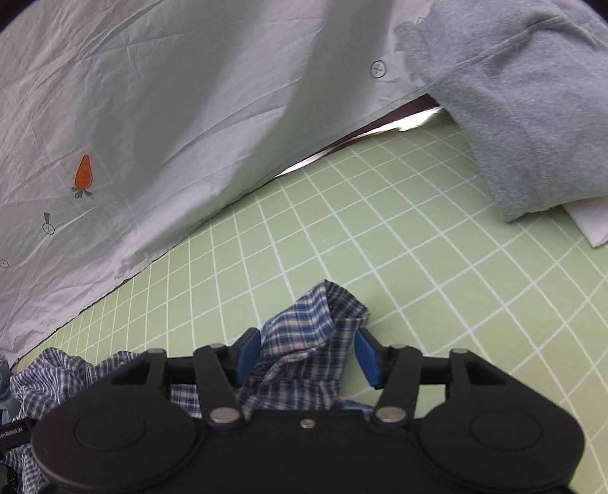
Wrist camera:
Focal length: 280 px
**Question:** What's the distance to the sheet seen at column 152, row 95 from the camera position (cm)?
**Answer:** 25.2 cm

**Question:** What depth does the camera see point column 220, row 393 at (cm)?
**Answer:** 6.4 cm

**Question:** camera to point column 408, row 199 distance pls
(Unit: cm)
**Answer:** 28.9 cm

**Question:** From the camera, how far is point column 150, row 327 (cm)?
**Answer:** 30.0 cm

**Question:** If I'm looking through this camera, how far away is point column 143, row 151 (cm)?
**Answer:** 30.1 cm

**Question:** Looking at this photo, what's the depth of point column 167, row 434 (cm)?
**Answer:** 4.5 cm

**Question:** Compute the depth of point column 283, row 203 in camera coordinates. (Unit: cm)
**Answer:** 35.4 cm

